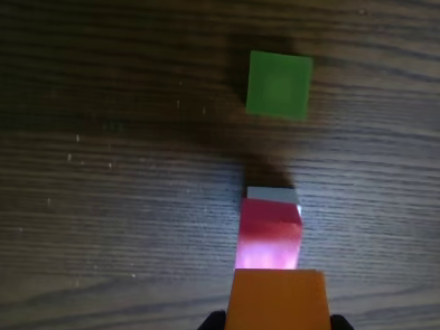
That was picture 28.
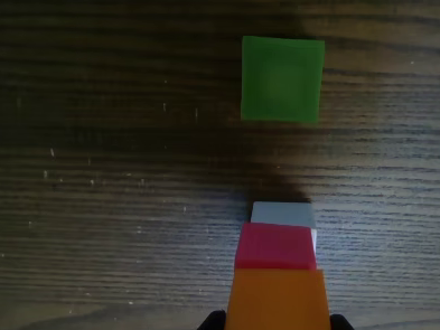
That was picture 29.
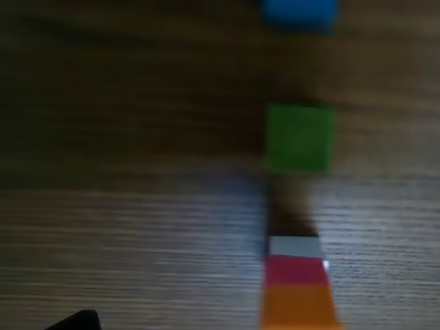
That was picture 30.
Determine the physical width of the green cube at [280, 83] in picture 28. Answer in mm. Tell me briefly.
25 mm

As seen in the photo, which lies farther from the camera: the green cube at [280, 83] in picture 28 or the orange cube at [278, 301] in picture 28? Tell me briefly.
The green cube is further.

